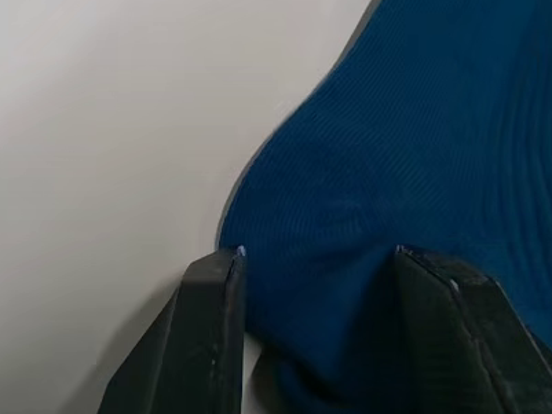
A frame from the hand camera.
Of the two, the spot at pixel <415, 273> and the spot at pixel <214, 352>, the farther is the spot at pixel <415, 273>.
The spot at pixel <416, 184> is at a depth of five inches.
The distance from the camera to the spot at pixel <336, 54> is six inches.
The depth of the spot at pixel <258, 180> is four inches.
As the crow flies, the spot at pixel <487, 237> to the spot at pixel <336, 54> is three inches.
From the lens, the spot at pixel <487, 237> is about four inches away.
